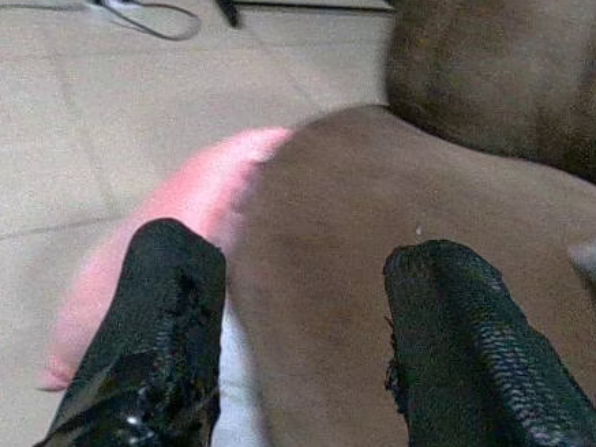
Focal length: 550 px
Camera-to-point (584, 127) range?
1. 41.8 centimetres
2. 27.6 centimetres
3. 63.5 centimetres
3
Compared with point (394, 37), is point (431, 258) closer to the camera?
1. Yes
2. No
1
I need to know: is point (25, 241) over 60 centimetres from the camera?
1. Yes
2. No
1
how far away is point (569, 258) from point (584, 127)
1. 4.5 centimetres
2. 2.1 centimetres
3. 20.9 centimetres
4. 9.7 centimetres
3
